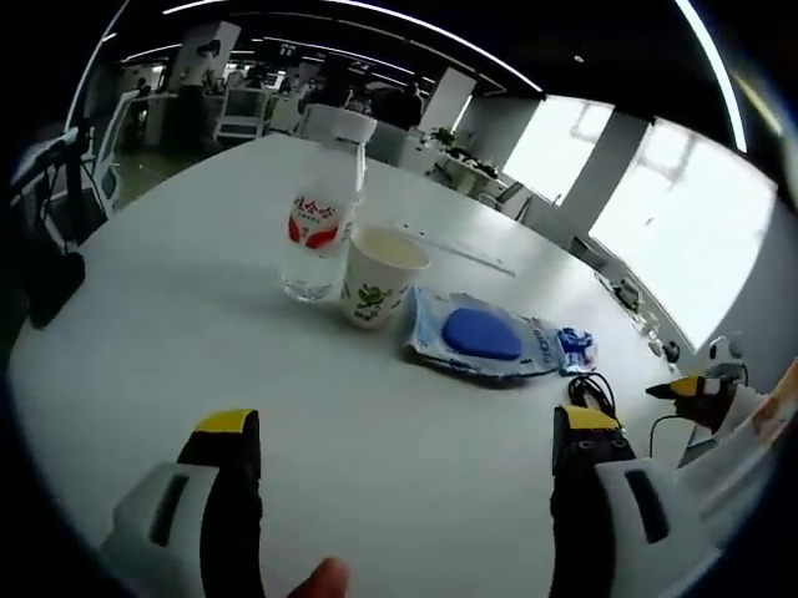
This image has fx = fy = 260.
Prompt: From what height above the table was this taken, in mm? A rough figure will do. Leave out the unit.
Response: 183

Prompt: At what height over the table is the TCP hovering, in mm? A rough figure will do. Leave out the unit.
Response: 75

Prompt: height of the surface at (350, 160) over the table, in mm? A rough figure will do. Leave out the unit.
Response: 141

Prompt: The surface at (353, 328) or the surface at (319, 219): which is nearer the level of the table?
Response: surface at (353, 328)

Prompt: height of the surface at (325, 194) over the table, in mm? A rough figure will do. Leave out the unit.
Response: 113

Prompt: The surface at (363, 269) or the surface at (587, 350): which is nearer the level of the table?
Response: surface at (587, 350)

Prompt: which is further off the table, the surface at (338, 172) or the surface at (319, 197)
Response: surface at (338, 172)

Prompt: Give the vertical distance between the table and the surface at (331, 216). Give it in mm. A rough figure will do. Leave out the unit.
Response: 98

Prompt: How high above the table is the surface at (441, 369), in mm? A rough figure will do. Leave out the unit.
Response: 0

